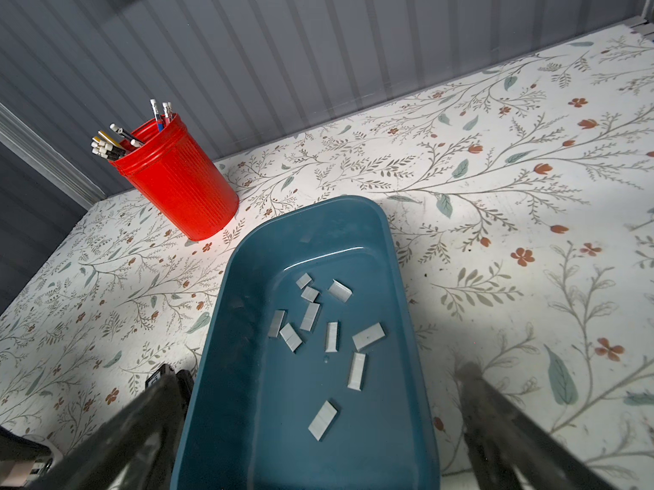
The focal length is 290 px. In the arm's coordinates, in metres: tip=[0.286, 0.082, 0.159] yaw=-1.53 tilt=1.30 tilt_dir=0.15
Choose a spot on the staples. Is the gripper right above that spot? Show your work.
Staples: at (309, 316)
Going straight down, the gripper lands at: (401, 467)
Error right in the image ≈ -0.065 m
Error up in the image ≈ 0.116 m
Image right, in the arm's axes = (cos(yaw), sin(yaw)) = (cos(-1.53), sin(-1.53)) = (0.041, -0.999)
Image up, in the arm's axes = (-sin(yaw), cos(yaw)) = (0.999, 0.041)
Move = error right × image right + error up × image up = -0.065 × (0.041, -0.999) + 0.116 × (0.999, 0.041) = (0.113, 0.070) m
New position = tip + move = (0.286, 0.082) + (0.113, 0.070) = (0.399, 0.152) m
Distance to move = √(0.113² + 0.070²) = 0.133 m
Lined up (within 0.02 m)? 0.133 ≥ 0.02, so no
